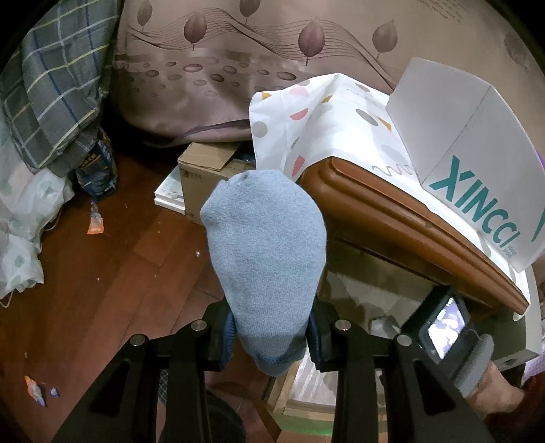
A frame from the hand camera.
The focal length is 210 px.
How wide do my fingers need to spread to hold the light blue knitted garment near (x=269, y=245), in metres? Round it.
Maybe 0.05 metres.
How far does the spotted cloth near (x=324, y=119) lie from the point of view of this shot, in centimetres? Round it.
Approximately 18 centimetres.
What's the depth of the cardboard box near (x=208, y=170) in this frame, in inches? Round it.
Depth: 18 inches.
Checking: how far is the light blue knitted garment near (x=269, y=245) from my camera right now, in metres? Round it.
It's about 0.08 metres away.
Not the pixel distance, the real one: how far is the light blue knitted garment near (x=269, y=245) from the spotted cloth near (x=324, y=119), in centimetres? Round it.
Roughly 16 centimetres.
